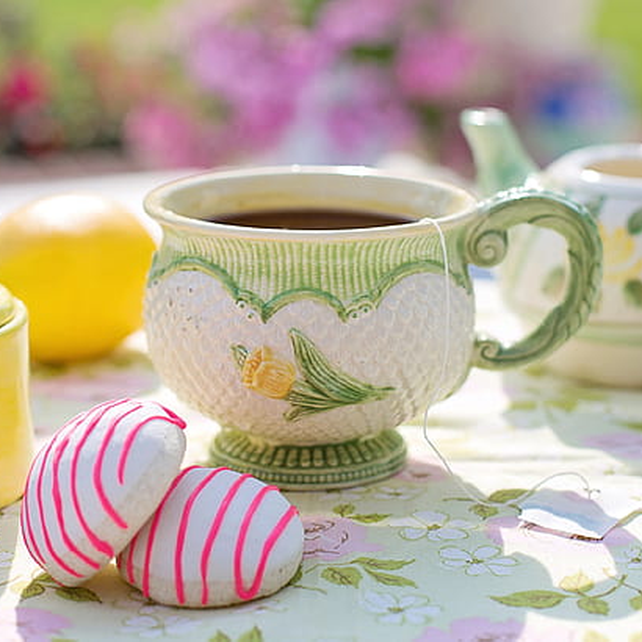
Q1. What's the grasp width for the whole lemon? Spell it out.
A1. two inches

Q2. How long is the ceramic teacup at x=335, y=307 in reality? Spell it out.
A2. five inches

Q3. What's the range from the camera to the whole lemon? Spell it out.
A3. twenty-seven inches

